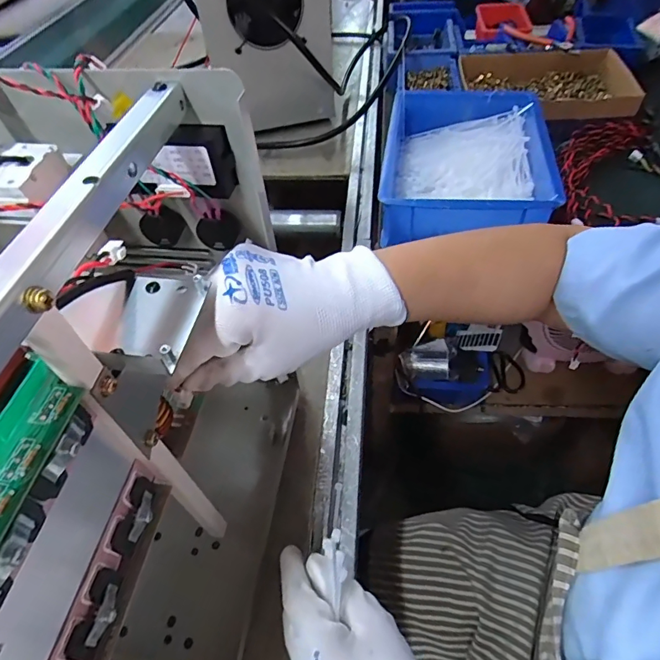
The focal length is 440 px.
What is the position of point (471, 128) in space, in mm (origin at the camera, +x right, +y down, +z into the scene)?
(221, -315, 695)

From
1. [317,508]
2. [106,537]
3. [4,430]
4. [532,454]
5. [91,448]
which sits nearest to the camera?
[4,430]

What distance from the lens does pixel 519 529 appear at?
1.703 ft

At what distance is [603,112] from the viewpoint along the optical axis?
0.704 metres

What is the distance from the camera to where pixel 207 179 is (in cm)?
27.1

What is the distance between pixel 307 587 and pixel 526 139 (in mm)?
628

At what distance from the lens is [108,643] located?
220 millimetres

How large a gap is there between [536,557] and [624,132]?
65.7 cm

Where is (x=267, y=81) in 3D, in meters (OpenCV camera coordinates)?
(-0.109, -0.429, 0.767)

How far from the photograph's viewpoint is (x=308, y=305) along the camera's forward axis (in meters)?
0.257

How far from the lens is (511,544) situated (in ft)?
1.651

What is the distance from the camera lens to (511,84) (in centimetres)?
83.3

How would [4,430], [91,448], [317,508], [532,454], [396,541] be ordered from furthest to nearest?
[532,454] → [396,541] → [317,508] → [91,448] → [4,430]

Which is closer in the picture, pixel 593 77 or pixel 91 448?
pixel 91 448

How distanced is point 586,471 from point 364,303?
3.548 ft

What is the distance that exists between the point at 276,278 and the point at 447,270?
130 mm

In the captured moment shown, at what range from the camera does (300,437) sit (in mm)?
433

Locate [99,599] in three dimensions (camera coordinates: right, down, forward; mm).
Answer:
(-112, 131, 216)

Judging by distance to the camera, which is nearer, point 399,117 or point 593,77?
point 399,117

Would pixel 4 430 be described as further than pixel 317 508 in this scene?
No

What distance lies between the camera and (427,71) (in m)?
0.808

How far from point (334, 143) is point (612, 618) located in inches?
29.88

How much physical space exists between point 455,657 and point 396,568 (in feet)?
0.327
